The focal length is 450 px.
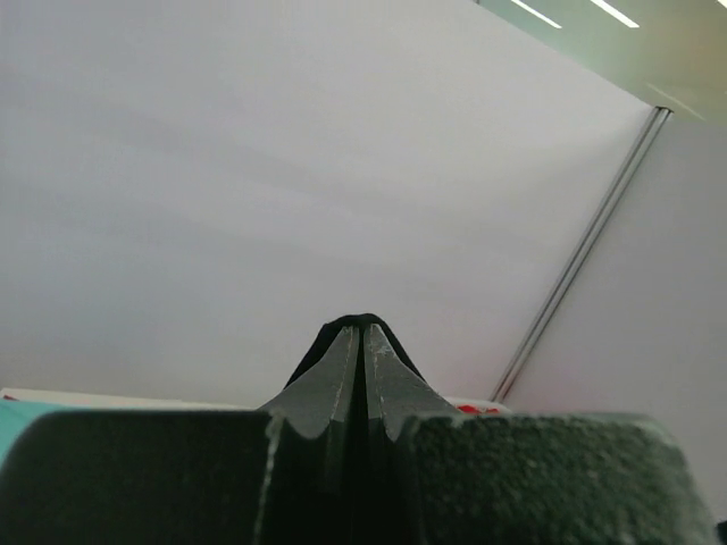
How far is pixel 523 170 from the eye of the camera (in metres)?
0.958

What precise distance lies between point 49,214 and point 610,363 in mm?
1145

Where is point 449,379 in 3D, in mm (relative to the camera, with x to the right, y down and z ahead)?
(219, 266, 1184)

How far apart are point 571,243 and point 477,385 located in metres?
0.452

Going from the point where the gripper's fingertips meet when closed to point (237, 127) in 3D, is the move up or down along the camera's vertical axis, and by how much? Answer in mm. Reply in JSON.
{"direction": "up", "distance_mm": 271}

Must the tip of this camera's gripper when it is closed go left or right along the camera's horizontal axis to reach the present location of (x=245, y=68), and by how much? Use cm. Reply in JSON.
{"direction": "left", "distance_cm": 19.0}

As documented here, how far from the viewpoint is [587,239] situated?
43.20 inches

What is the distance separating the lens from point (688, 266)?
90.0cm

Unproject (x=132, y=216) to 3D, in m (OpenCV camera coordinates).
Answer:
(-0.398, -0.108, 0.751)

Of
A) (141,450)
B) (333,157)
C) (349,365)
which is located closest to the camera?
(141,450)

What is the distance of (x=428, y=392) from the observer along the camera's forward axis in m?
0.087

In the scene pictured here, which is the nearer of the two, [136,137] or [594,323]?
[136,137]

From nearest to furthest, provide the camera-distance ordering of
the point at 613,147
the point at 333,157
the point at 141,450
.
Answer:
the point at 141,450 → the point at 333,157 → the point at 613,147

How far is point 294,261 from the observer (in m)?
0.885

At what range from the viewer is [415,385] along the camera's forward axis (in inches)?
3.58

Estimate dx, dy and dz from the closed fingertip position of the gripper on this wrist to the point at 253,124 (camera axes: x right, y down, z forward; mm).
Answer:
(-188, -278, 596)

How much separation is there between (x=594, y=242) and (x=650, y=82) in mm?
469

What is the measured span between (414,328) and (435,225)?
0.853ft

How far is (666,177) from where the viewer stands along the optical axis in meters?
0.979

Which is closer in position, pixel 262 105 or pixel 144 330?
pixel 262 105

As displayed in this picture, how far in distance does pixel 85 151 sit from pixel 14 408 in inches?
17.20

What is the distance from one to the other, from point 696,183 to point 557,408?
1.949 ft

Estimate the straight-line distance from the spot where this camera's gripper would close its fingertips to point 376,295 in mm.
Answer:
837

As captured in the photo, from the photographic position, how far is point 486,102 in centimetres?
86.0

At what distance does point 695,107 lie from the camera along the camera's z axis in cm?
120.9

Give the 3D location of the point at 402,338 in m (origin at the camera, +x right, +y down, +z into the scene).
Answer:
(0.086, 0.141, 1.067)

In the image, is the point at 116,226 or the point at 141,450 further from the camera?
the point at 116,226
